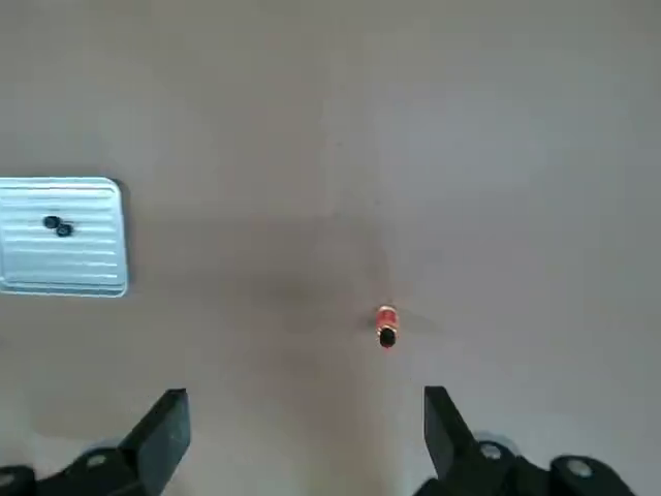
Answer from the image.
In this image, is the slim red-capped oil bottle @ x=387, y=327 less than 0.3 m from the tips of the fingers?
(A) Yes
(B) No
B
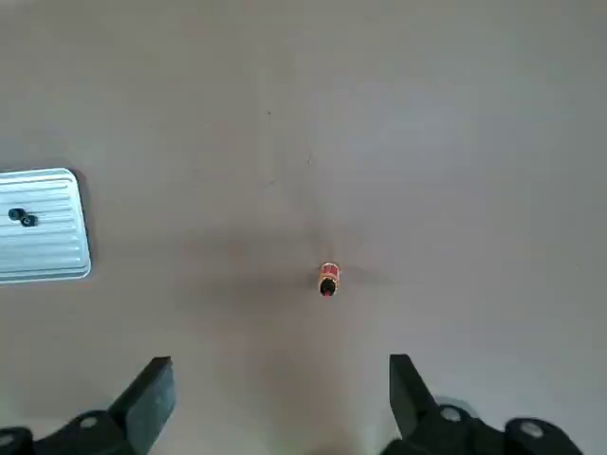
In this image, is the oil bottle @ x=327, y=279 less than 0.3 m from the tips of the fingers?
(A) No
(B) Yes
A
